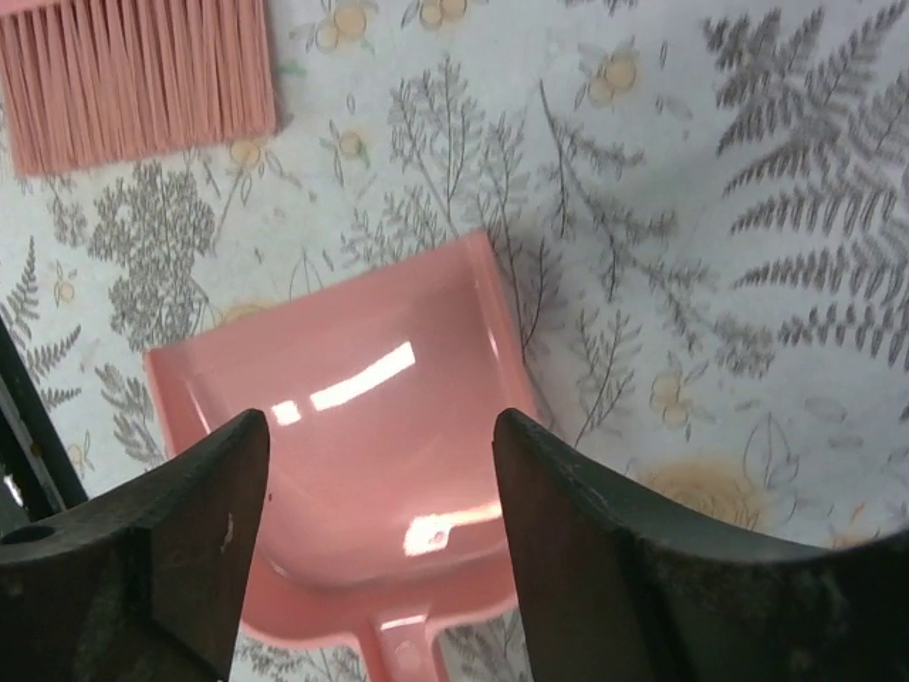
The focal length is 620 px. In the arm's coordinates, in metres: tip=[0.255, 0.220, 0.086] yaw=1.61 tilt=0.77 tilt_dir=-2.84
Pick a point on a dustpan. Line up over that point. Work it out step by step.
Dustpan: pixel (375, 365)
Spot straight below the gripper: (437, 366)
Offset right in the picture ≈ -0.024 m
Offset up in the picture ≈ -0.001 m
Picture right, in the arm's axes = (cos(yaw), sin(yaw)) = (cos(1.61), sin(1.61)) = (-0.039, 0.999)
Picture up, in the arm's axes = (-sin(yaw), cos(yaw)) = (-0.999, -0.039)
Move = offset right × picture right + offset up × picture up = -0.024 × (-0.039, 0.999) + (-0.001) × (-0.999, -0.039) = (0.002, -0.024) m
Goal = tip + move = (0.255, 0.220) + (0.002, -0.024) = (0.257, 0.196) m
Distance to move = √(0.002² + (-0.024)²) = 0.024 m
Lined up already (within 0.02 m)? 0.024 ≥ 0.02, so no
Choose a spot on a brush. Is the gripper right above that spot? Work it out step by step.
Brush: pixel (137, 78)
Spot straight below the gripper: (437, 366)
Offset right in the picture ≈ -0.117 m
Offset up in the picture ≈ 0.109 m
Picture right, in the arm's axes = (cos(yaw), sin(yaw)) = (cos(1.61), sin(1.61)) = (-0.039, 0.999)
Picture up, in the arm's axes = (-sin(yaw), cos(yaw)) = (-0.999, -0.039)
Move = offset right × picture right + offset up × picture up = -0.117 × (-0.039, 0.999) + 0.109 × (-0.999, -0.039) = (-0.104, -0.121) m
Goal = tip + move = (0.255, 0.220) + (-0.104, -0.121) = (0.151, 0.099) m
Distance to move = √((-0.104)² + (-0.121)²) = 0.160 m
Lined up (within 0.02 m)? 0.160 ≥ 0.02, so no
